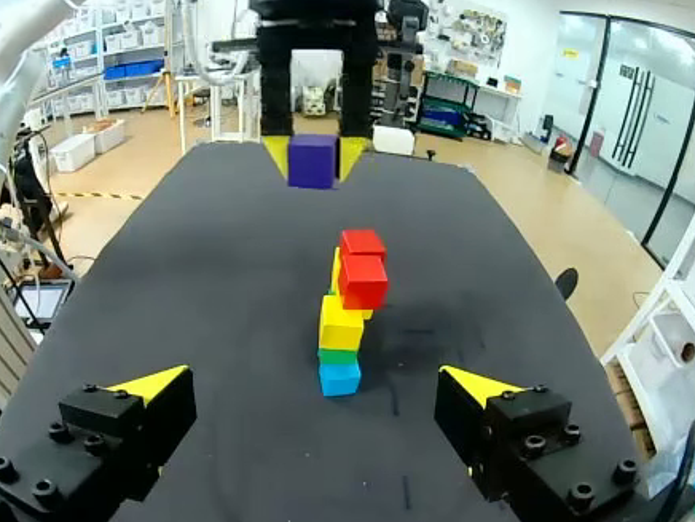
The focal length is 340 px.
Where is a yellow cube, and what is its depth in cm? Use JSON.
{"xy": [340, 332], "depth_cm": 24.7}
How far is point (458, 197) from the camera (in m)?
0.64
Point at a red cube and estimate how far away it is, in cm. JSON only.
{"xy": [361, 276], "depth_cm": 23.9}
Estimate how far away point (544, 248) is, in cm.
198.1
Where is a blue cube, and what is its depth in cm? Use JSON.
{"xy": [340, 377], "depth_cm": 27.0}
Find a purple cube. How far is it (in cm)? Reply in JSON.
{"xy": [311, 152], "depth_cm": 21.0}
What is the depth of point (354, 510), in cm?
20.1
